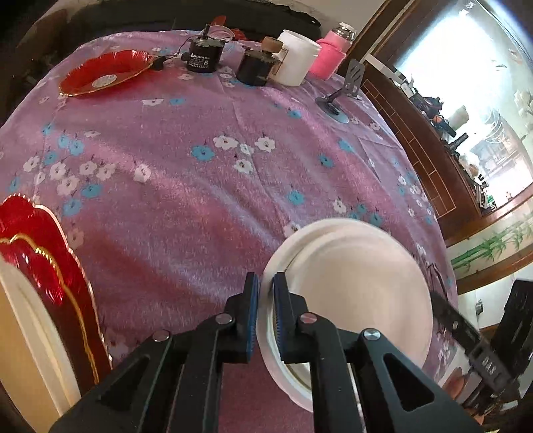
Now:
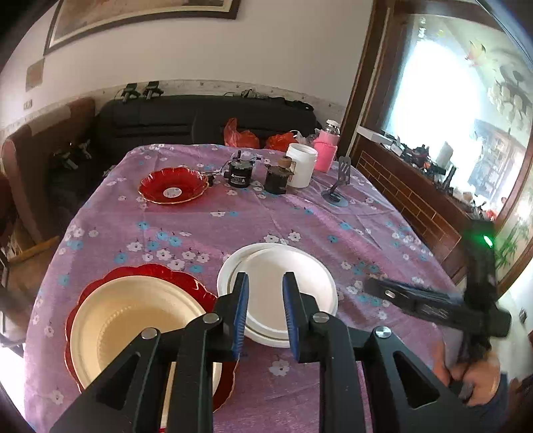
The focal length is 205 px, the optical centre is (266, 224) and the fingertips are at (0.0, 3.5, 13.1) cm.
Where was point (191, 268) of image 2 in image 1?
[85, 190]
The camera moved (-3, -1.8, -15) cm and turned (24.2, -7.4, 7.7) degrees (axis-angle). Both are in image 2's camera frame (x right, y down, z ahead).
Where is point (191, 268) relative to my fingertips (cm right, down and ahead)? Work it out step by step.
In image 1: (85, 190)
Lens distortion: too large to triangulate
Estimated depth: about 29.6 cm
Right of the camera: about -11.5 cm
Down from the camera: about 6.7 cm
Offset = (right, down, depth) - fingertips = (-11.5, 6.7, 29.6) - (0.0, 3.5, 13.1) = (-11.5, 3.2, 16.5) cm
If I closed now, would that point be between the fingertips? no
